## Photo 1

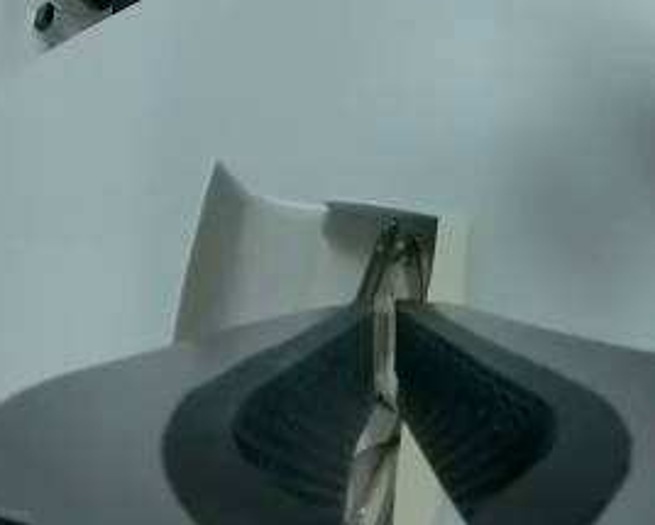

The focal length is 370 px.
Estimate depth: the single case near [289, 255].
17.7 centimeters

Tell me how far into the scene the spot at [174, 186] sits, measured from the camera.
19.4 centimeters

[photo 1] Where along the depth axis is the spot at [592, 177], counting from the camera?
14.4 centimeters

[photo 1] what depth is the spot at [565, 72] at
14.8 centimeters

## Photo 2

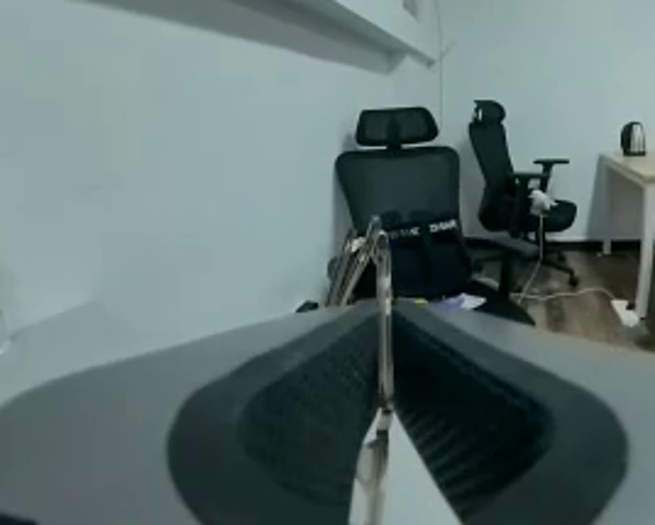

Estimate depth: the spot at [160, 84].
70.0 centimeters

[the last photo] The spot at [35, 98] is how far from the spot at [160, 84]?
27.2 centimeters

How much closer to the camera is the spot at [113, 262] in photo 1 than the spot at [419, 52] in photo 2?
173.0 centimeters

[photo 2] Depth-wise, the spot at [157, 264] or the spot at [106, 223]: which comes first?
the spot at [106, 223]

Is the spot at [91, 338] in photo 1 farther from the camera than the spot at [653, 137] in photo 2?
no

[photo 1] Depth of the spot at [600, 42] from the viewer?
14.3 centimeters

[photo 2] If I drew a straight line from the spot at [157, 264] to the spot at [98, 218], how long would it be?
18.2 centimeters

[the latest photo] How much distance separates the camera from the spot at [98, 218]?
66.8 centimeters

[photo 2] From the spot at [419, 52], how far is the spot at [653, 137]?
179.9 centimeters

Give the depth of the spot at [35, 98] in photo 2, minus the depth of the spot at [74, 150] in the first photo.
28.0 centimeters

